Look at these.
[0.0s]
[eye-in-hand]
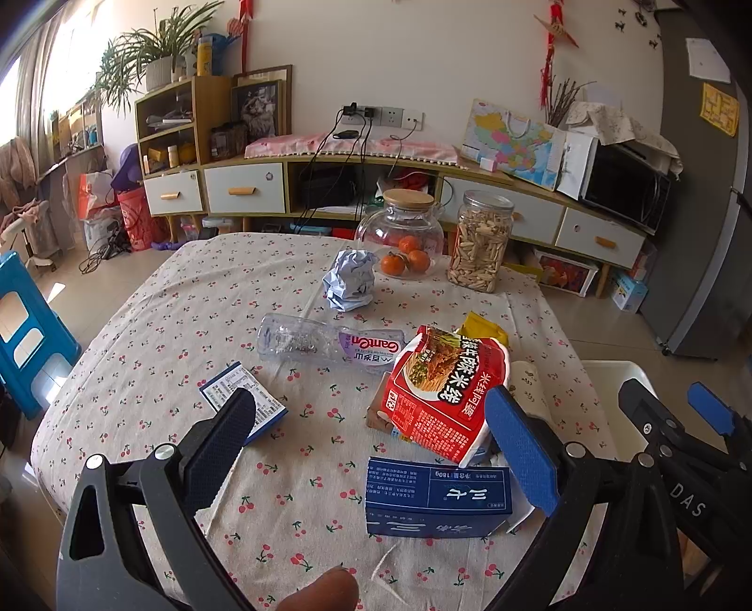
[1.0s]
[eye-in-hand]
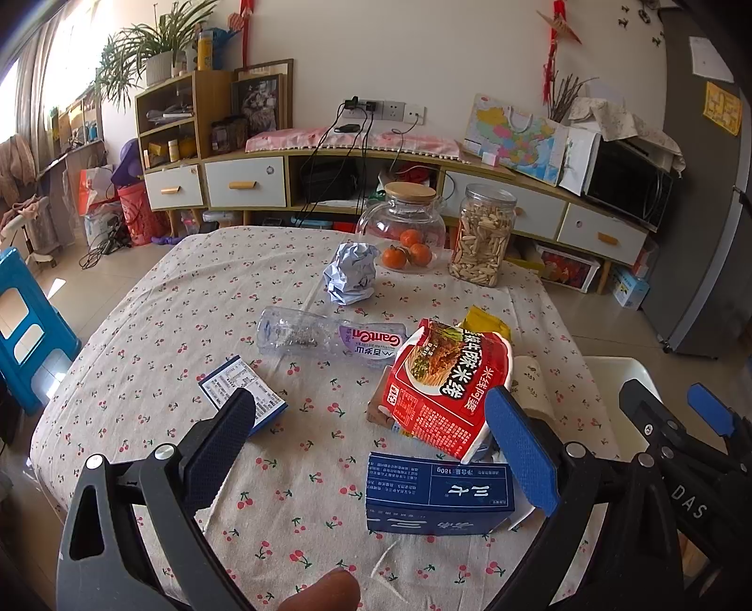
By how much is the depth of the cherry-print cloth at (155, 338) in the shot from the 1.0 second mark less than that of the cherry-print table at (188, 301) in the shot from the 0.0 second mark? 8cm
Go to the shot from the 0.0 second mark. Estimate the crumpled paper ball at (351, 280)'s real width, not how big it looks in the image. Around 7cm
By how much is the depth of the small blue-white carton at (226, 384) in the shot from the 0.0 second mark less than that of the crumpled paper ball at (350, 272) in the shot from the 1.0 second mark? 10cm
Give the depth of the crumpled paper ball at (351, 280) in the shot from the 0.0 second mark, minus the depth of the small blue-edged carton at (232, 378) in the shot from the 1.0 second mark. 11cm
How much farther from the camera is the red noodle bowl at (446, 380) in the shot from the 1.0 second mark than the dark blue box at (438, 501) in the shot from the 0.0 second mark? 4cm
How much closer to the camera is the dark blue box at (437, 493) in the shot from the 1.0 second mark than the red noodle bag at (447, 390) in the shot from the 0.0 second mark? 4cm
